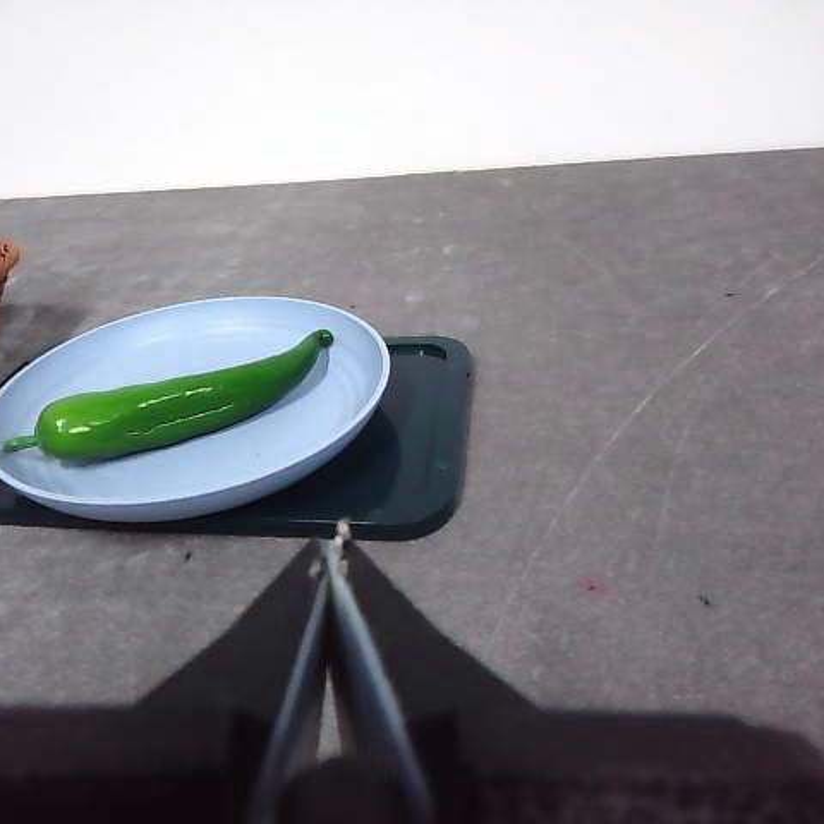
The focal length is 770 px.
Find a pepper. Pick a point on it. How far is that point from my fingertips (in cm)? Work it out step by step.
Where the fingertips would meet: pixel (328, 559), depth: about 13.4 cm
Pepper: pixel (170, 407), depth: about 36.6 cm
Forward = object depth - fingertip depth = 36.6 - 13.4 = 23.2 cm
Right of the fingertips: about -7.5 cm
Down from the fingertips: about -2.7 cm
Straight-line distance = sqrt(forward^2 + right^2 + down^2) = sqrt(23.2^2 + (-7.5)^2 + (-2.7)^2) = 24.5 cm
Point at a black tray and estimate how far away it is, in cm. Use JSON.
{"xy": [428, 447], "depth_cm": 35.7}
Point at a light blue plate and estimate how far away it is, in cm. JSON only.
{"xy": [335, 404], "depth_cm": 39.0}
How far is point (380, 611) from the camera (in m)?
0.101
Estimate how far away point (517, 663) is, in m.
0.255
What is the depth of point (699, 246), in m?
0.510
